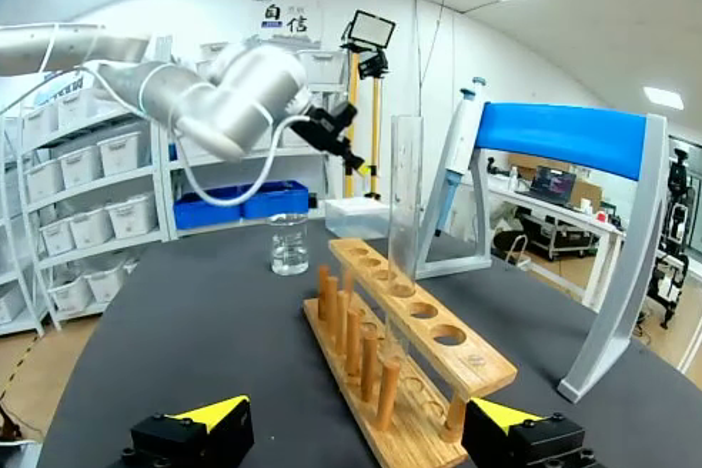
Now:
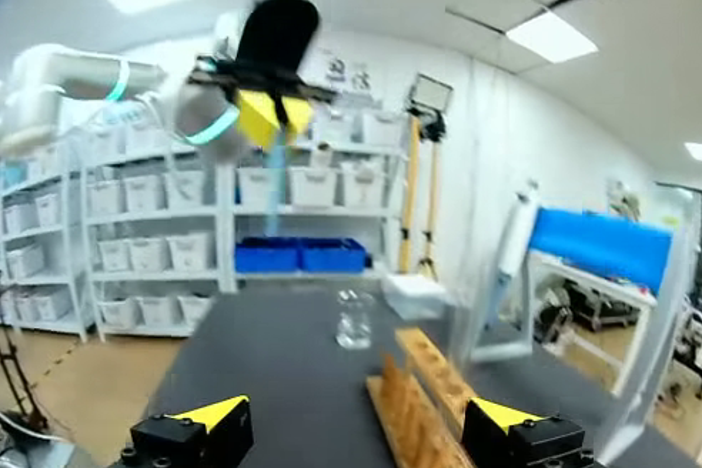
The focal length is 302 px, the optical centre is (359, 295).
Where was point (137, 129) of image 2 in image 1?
[68, 103]
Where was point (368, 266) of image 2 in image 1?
[313, 206]
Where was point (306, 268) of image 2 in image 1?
[248, 216]
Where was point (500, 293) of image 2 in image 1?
[449, 194]
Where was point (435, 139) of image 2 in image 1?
[377, 75]
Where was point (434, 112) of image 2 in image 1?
[375, 47]
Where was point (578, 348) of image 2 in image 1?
[536, 274]
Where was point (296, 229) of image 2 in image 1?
[235, 177]
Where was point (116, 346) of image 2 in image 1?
[72, 331]
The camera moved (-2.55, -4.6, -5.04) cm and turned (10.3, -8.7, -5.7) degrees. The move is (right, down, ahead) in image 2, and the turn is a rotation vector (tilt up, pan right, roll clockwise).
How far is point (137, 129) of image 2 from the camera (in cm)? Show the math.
Same point in image 1: (68, 103)
Lens distortion: too large to triangulate
Estimated depth ~ 139.4 cm
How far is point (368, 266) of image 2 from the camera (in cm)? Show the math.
Same point in image 1: (313, 206)
Lens distortion: small
Without the rotation = (313, 206) rotated by (-10.3, 8.7, 5.7) degrees = (366, 262)
Parallax in y = 262 - 266 = -4 px, too small to triangulate
Estimated depth ~ 210.0 cm
